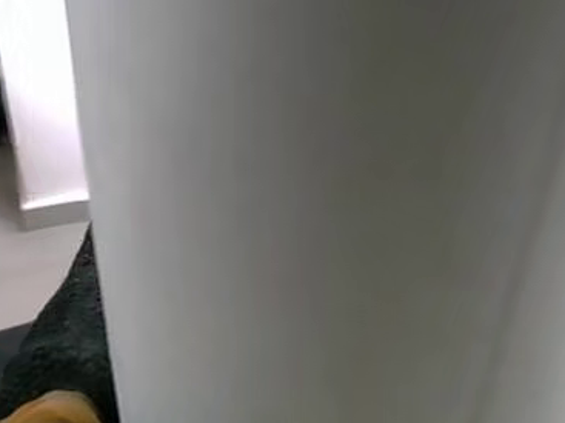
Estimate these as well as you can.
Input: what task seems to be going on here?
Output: can't tell, a grey surface blocks most of the view
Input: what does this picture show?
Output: mostly a blank grey surface up close, with a pale wall, light floor, something dark and textured, and a bit of orange-yellow along the left side.
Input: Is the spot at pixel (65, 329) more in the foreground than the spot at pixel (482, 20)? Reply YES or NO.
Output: NO
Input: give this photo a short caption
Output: A plain grey surface fills most of the view, with a bit of floor and dark textured material at the left.
